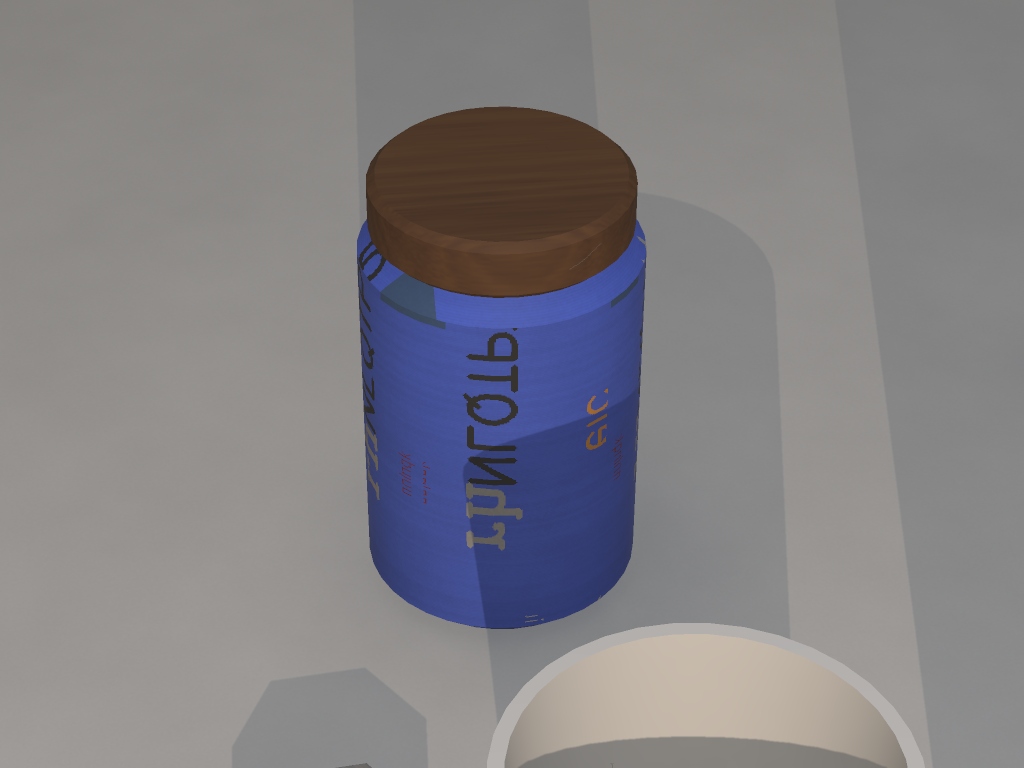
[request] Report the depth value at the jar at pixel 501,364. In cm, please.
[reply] 52.3 cm
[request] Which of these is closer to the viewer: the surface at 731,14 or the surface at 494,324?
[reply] the surface at 494,324
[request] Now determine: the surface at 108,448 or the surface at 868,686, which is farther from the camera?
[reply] the surface at 108,448
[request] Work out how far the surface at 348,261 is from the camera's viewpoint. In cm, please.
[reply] 71.1 cm
